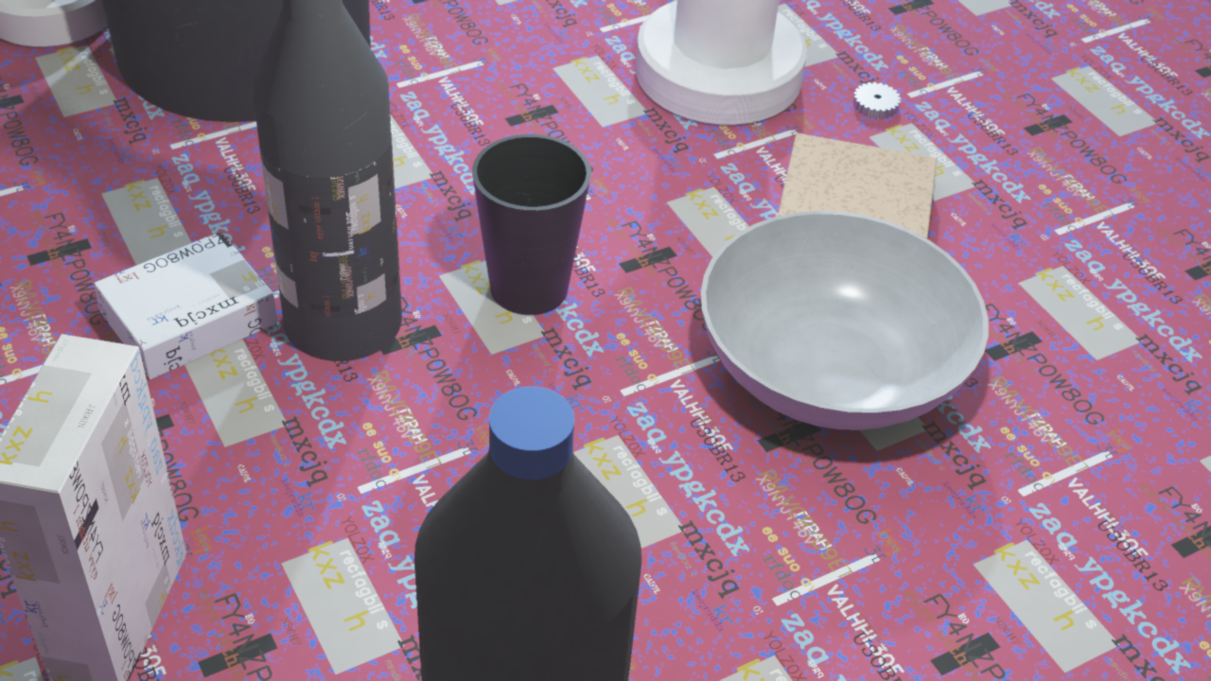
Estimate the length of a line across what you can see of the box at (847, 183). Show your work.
True size: about 10.0 cm
Edge pixels: (788, 174), (931, 196)
Apparent size = sqrt((931 - 788)^2 + (196 - 174)^2) = 145 px
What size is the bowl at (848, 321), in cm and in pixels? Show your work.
True size: about 17.7 cm
Edge pixels: (701, 299), (986, 343)
Apparent size = sqrt((986 - 701)^2 + (343 - 299)^2) = 288 px
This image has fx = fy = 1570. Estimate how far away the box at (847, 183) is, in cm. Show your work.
Distance from the camera = focal length * true size / apparent size = 1570 * 10.0 / 145 = 108.3 cm
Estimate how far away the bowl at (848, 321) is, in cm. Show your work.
Distance from the camera = focal length * true size / apparent size = 1570 * 17.7 / 288 = 96.5 cm
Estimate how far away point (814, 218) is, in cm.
103.3
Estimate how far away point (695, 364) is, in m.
1.01
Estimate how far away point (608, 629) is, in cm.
59.2
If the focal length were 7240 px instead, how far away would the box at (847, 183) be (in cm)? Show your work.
Distance from the camera = focal length * true size / apparent size = 7240 * 10.0 / 145 = 499.3 cm
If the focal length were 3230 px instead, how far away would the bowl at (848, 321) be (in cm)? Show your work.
Distance from the camera = focal length * true size / apparent size = 3230 * 17.7 / 288 = 198.5 cm
